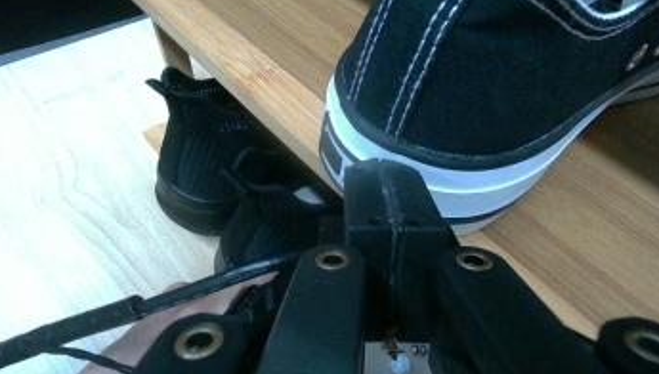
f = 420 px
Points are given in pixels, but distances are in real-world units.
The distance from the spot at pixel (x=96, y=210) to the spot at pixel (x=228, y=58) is 0.237 meters.
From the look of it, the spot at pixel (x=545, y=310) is 0.061 meters from the camera.
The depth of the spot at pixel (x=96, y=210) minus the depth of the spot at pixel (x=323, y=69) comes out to 0.166 meters.
